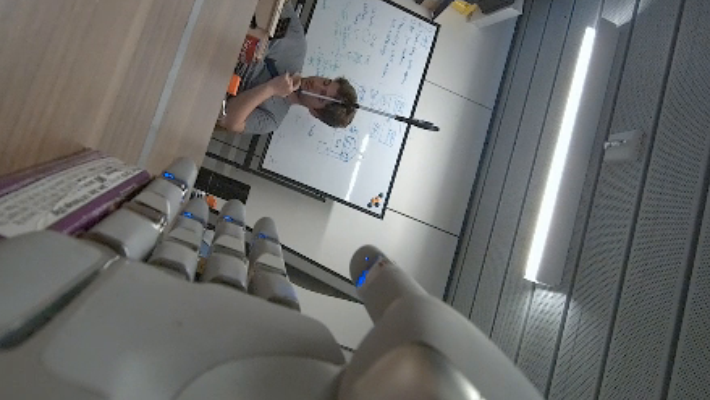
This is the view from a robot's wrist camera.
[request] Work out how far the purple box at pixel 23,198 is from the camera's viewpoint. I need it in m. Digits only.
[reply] 0.08
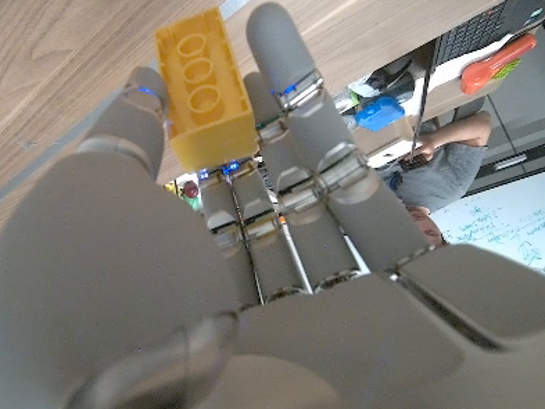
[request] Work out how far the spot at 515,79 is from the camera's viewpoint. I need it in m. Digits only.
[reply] 1.98
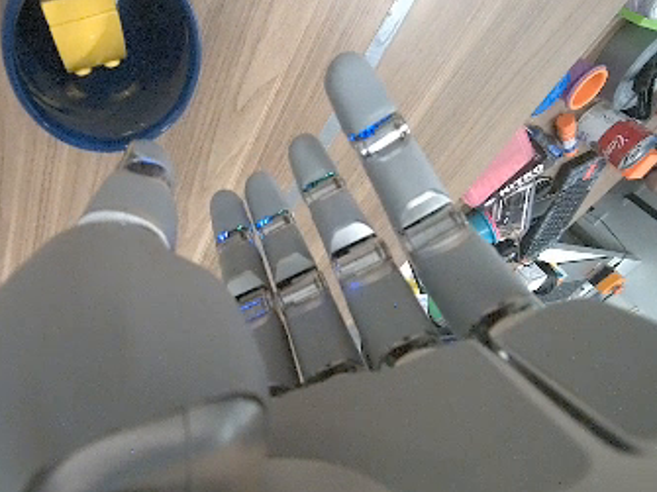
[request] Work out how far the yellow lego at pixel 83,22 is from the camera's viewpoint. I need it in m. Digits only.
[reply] 0.19
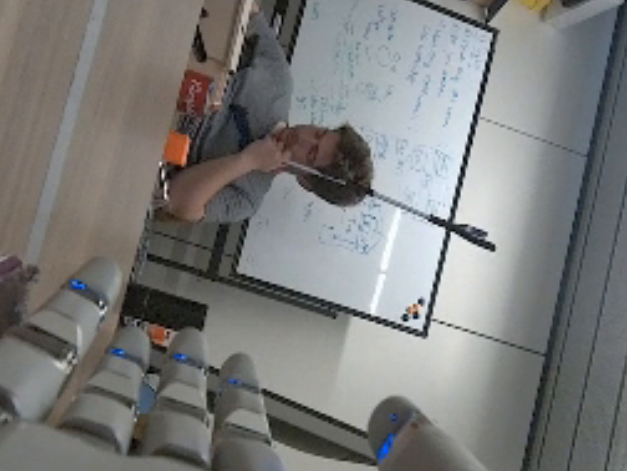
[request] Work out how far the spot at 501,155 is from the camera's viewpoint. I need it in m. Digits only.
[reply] 2.55
